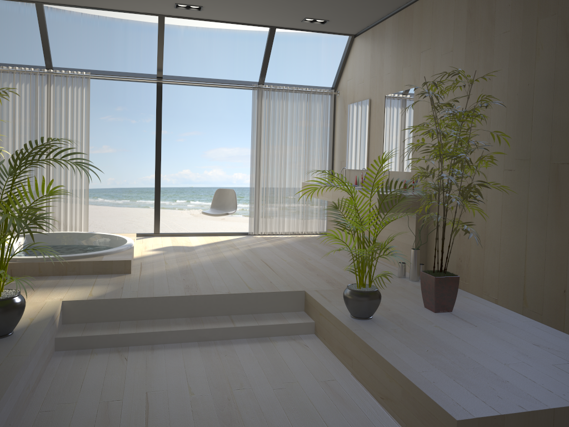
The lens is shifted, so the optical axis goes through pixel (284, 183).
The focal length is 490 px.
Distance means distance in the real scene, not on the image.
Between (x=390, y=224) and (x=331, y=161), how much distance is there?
206 centimetres

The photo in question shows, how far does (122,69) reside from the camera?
52.5 feet

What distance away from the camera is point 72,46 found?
15275 millimetres

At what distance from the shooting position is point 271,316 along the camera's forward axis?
3881mm

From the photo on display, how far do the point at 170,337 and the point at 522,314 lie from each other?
2519 mm

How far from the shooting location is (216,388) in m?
2.82

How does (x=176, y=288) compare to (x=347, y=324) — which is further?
(x=176, y=288)

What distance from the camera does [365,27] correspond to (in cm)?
614

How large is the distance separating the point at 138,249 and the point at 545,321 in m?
4.13

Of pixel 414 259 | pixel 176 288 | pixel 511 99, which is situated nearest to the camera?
pixel 511 99

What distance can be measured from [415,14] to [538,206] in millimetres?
2523

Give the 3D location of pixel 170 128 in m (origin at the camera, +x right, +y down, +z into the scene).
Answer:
(-3.85, -1.86, 16.57)

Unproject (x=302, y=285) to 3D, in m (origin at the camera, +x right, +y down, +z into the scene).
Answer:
(0.15, 0.86, 4.19)

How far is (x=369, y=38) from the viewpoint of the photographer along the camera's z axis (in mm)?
6097

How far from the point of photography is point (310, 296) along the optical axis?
387 centimetres

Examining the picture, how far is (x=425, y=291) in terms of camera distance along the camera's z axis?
3598 mm

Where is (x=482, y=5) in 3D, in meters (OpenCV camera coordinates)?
(1.62, -1.46, 4.01)

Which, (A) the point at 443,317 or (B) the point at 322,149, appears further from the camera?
(B) the point at 322,149

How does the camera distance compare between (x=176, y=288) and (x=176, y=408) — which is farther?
(x=176, y=288)

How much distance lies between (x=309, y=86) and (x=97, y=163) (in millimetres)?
10828

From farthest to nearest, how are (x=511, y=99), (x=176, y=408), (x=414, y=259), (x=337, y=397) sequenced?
(x=414, y=259) → (x=511, y=99) → (x=337, y=397) → (x=176, y=408)

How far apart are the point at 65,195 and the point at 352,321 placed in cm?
441

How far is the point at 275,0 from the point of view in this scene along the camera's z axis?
5207 millimetres
